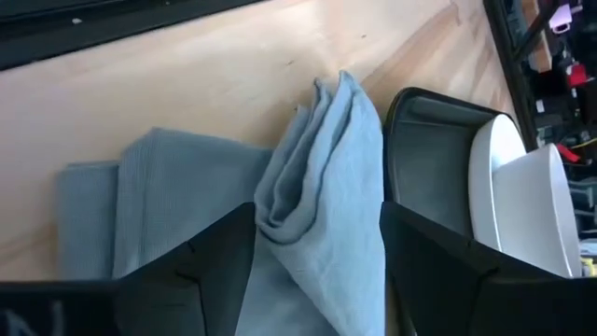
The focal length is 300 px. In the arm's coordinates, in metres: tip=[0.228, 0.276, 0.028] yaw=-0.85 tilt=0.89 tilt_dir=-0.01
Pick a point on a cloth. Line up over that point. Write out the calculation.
Cloth: at (308, 196)
Spot straight below the gripper: (318, 218)
Offset right in the picture ~ -0.003 m
Offset up in the picture ~ 0.008 m
Picture right, in the arm's axes = (cos(yaw), sin(yaw)) = (cos(-0.85), sin(-0.85)) = (0.660, -0.751)
Picture up, in the arm's axes = (-sin(yaw), cos(yaw)) = (0.751, 0.660)
Move = offset right * picture right + offset up * picture up = -0.003 * (0.660, -0.751) + 0.008 * (0.751, 0.660) = (0.004, 0.008) m
Goal = tip + move = (0.228, 0.276) + (0.004, 0.008) = (0.232, 0.284) m
Distance to move = sqrt(0.004**2 + 0.008**2) = 0.009 m
Lined up to begin with (within 0.02 m)? 0.009 < 0.02, so yes
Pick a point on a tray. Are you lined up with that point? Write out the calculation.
Tray: at (424, 154)
Spot straight below the gripper: (318, 218)
Offset right in the picture ~ 0.174 m
Offset up in the picture ~ 0.069 m
Picture right, in the arm's axes = (cos(yaw), sin(yaw)) = (cos(-0.85), sin(-0.85)) = (0.660, -0.751)
Picture up, in the arm's axes = (-sin(yaw), cos(yaw)) = (0.751, 0.660)
Move = offset right * picture right + offset up * picture up = 0.174 * (0.660, -0.751) + 0.069 * (0.751, 0.660) = (0.167, -0.085) m
Goal = tip + move = (0.228, 0.276) + (0.167, -0.085) = (0.395, 0.191) m
Distance to move = sqrt(0.167**2 + (-0.085)**2) = 0.187 m
Lined up (within 0.02 m)? 0.187 >= 0.02, so no
